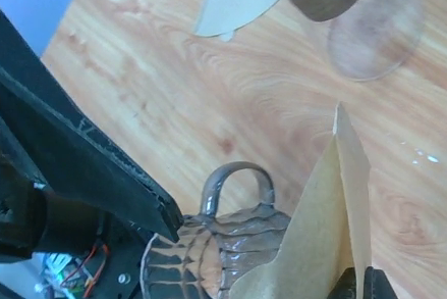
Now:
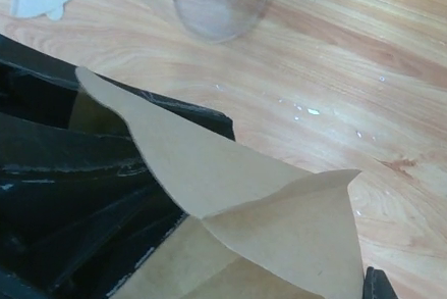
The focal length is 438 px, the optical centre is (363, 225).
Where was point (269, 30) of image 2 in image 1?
[408, 78]
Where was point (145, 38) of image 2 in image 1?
[294, 67]
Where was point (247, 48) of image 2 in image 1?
[384, 91]
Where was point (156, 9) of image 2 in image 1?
[311, 45]
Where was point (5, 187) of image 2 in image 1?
moved
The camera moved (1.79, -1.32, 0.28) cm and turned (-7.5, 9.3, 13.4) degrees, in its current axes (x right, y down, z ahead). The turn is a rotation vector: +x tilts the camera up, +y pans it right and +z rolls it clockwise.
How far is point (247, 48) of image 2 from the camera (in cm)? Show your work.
In image 1: (384, 91)
Lens distortion: small
Corrected for the turn = (384, 91) rotated by (7.5, -9.3, -13.4) degrees = (272, 31)
Disparity in x = 272 − 247 = 25 px
Pixels from centre = 272 − 363 = -91 px
Depth = (focal length × move right − pixels from centre × move ahead) ÷ disparity = (438 × 1.79 − (-91) × 0.28) ÷ 25 = (784.02 − (-25.48)) ÷ 25 = 809.5 ÷ 25 = 32.4 cm
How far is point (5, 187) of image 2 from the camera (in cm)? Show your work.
In image 1: it moved, so can't triangulate
Depth ≈ 9.8 cm
